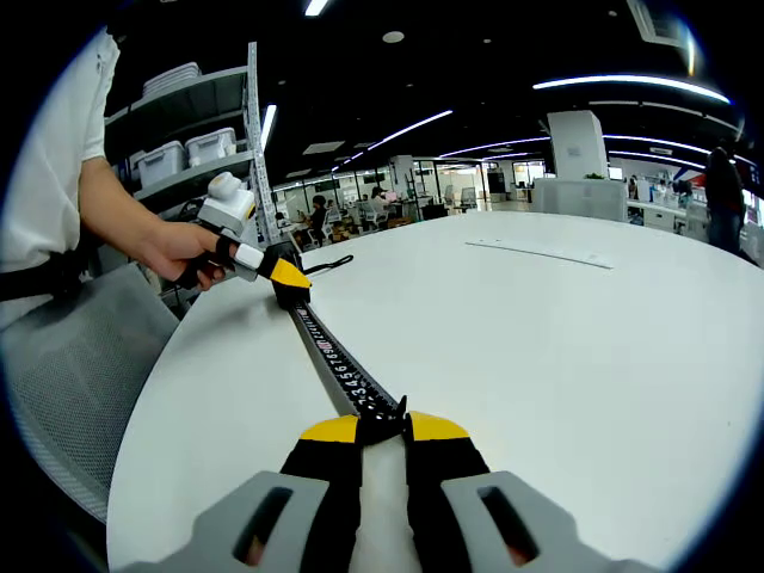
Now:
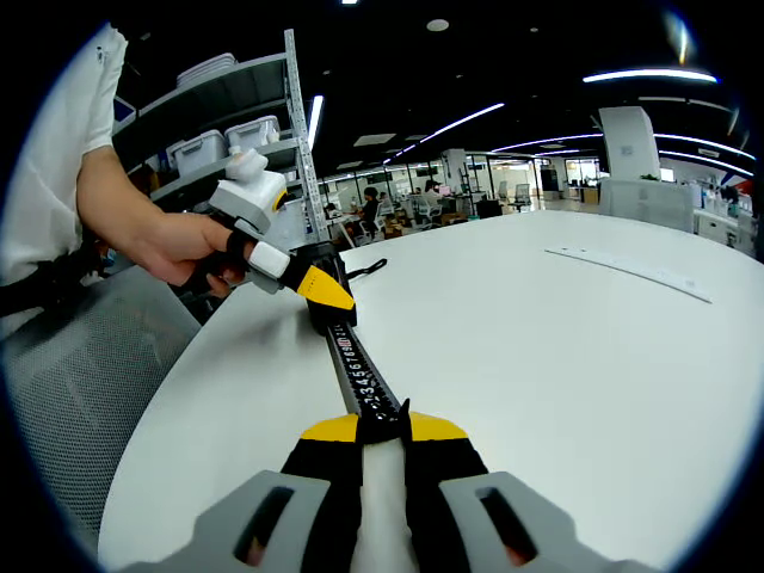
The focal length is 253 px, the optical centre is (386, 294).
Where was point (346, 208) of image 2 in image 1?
[294, 217]
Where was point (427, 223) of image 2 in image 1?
[374, 229]
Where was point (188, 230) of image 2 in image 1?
[184, 236]
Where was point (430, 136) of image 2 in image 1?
[378, 143]
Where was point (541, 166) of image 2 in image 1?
[488, 169]
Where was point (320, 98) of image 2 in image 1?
[273, 107]
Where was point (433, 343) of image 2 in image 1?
[368, 306]
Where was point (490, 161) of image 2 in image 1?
[437, 166]
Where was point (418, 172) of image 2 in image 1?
[365, 179]
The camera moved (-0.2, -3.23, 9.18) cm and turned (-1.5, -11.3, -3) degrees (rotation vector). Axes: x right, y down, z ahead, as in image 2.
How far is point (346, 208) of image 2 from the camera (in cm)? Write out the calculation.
In image 1: (294, 217)
Lens distortion: small
Corrected for the turn = (294, 217) rotated by (1.5, 11.3, 3) degrees = (351, 210)
Shift in x = 351 - 346 = 5 px, too small to triangulate
Estimated depth ~ 525.9 cm
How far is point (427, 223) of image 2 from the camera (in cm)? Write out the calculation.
In image 1: (374, 229)
Lens distortion: small
Corrected for the turn = (374, 229) rotated by (1.5, 11.3, 3) degrees = (428, 222)
Shift in x = 428 - 427 = 1 px, too small to triangulate
Estimated depth ~ 480.4 cm
